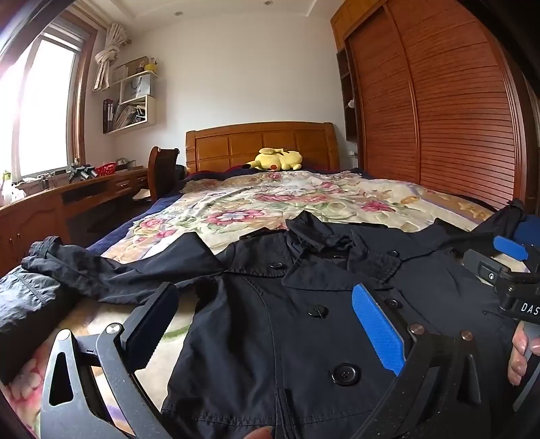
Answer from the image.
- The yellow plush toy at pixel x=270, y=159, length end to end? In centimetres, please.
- 38 cm.
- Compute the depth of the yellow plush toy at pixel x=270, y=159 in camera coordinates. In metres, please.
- 1.61 m.
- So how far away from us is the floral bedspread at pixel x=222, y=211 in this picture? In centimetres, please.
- 78 cm.
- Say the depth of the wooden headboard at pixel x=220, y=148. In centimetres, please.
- 175 cm.
